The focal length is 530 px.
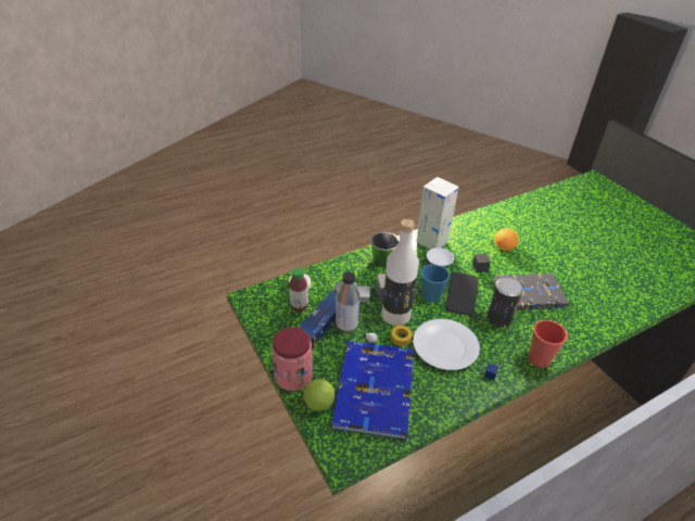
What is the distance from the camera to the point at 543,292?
1455mm

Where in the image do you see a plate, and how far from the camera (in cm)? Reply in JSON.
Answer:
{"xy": [446, 344], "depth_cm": 132.7}

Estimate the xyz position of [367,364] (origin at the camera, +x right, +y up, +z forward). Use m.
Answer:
(0.047, -0.245, 1.260)

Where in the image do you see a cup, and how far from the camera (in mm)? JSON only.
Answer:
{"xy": [383, 243], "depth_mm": 1565}

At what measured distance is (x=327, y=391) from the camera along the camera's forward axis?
1.149 meters

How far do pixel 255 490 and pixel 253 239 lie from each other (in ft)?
4.527

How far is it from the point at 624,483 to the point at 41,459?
6.057ft

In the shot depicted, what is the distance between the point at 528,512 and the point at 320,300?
75.2 centimetres

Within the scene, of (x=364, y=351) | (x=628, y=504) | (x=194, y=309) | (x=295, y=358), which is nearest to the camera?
(x=295, y=358)

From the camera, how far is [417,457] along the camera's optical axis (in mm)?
1937

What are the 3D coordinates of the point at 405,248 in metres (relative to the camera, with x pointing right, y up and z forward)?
(0.134, 0.029, 1.235)

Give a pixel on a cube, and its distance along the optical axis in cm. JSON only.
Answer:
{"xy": [481, 263], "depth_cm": 151.8}

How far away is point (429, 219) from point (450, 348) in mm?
413

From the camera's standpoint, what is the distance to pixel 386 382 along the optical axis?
122.2 cm

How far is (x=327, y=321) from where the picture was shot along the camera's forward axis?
133.0 cm

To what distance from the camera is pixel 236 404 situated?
6.835 feet

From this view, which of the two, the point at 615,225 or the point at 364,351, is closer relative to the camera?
the point at 364,351

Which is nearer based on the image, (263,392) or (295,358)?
(295,358)

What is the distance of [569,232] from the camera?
169.7 cm

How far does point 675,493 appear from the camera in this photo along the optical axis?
71.94 inches
